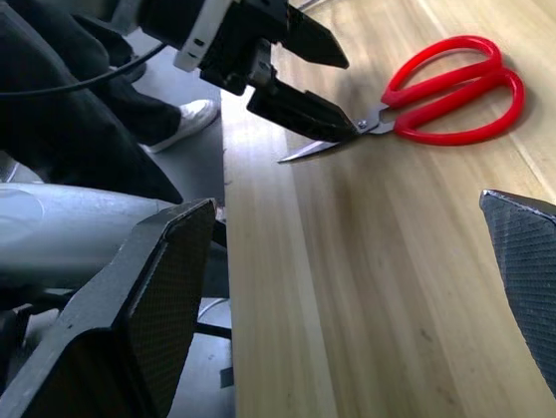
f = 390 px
Question: Quick question, how long is the handle seen at (406, 125)? Give it in mm.
Answer: approximately 70 millimetres

